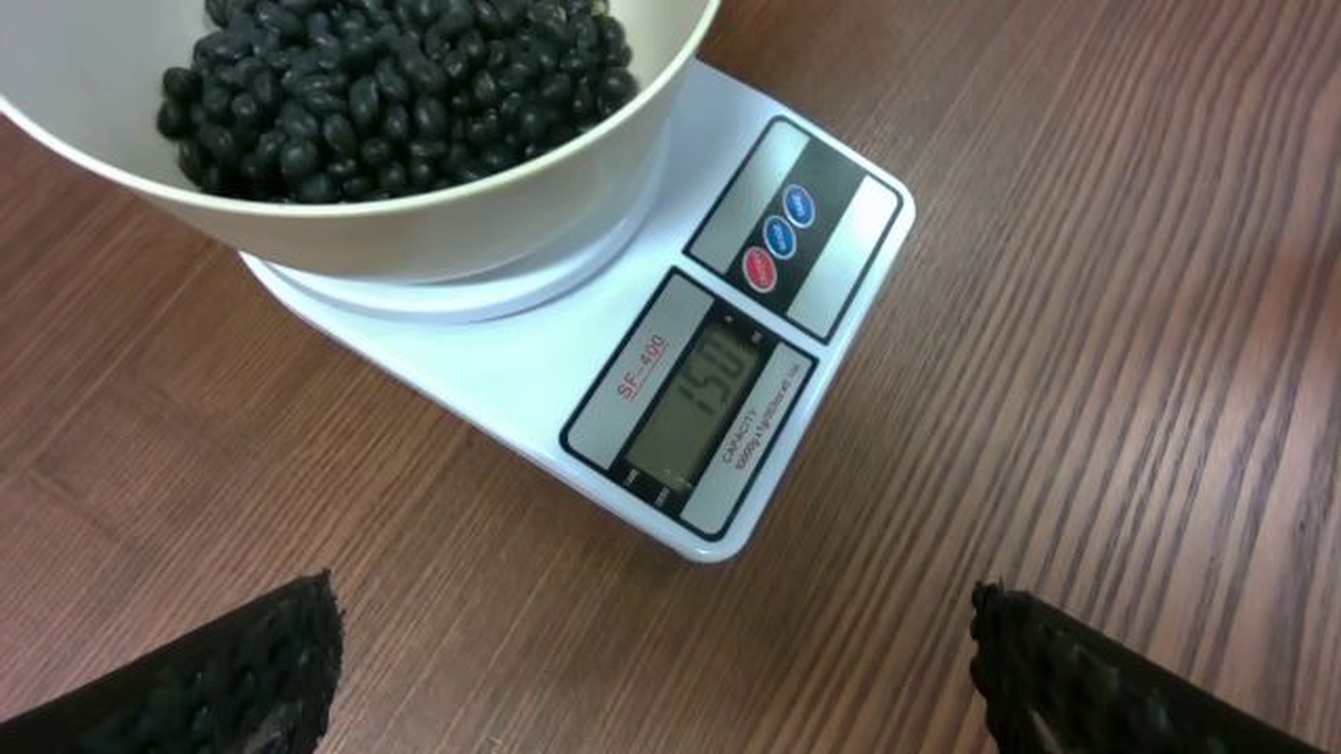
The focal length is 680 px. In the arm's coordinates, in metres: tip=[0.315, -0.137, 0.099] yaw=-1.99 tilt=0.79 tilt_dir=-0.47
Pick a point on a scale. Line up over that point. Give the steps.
Scale: at (751, 398)
Spot straight below the gripper: (648, 618)
Error right in the image ≈ 0.030 m
Error up in the image ≈ 0.065 m
Image right, in the arm's axes = (cos(yaw), sin(yaw)) = (cos(-1.99), sin(-1.99)) = (-0.407, -0.913)
Image up, in the arm's axes = (-sin(yaw), cos(yaw)) = (0.913, -0.407)
Move = error right × image right + error up × image up = 0.030 × (-0.407, -0.913) + 0.065 × (0.913, -0.407) = (0.047, -0.054) m
Goal = tip + move = (0.315, -0.137) + (0.047, -0.054) = (0.362, -0.191) m
Length of the move = √(0.047² + (-0.054)²) = 0.072 m
Already lined up (within 0.02 m)? 0.072 ≥ 0.02, so no
